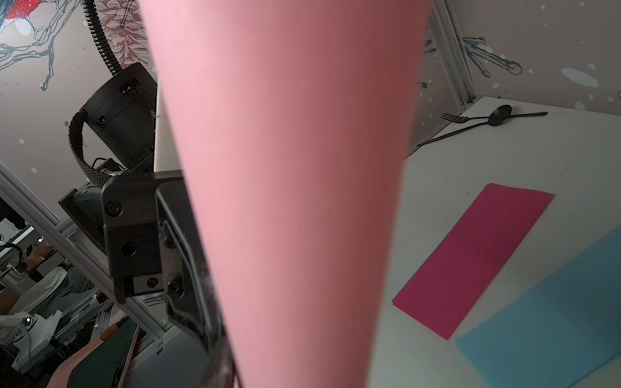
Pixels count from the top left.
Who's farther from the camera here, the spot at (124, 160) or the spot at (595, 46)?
The spot at (595, 46).

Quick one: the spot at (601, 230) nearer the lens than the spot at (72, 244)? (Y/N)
Y.

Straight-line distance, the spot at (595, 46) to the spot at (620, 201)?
11.3 inches.

